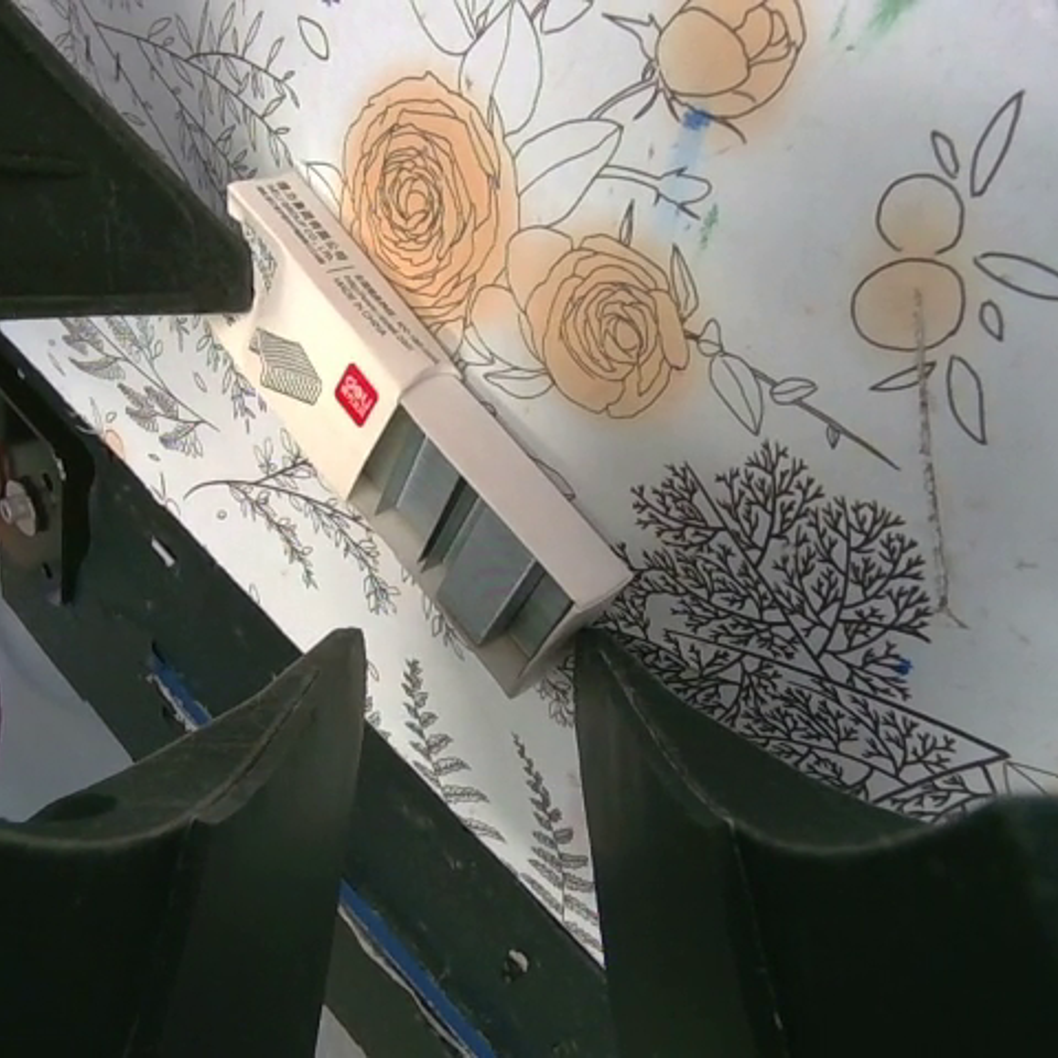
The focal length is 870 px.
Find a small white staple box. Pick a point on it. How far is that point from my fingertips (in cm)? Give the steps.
Where the fingertips would meet: at (468, 650), depth ~ 14.9 cm
Small white staple box: at (384, 419), depth ~ 14.5 cm
Ahead = object depth - fingertip depth = 14.5 - 14.9 = -0.4 cm
Right of the fingertips ~ -1.4 cm
Down from the fingertips ~ -3.9 cm
Total distance = sqrt(ahead**2 + right**2 + down**2) = sqrt((-0.4)**2 + (-1.4)**2 + (-3.9)**2) = 4.2 cm
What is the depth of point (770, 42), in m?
0.10
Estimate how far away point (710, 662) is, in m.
0.14
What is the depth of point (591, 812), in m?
0.12
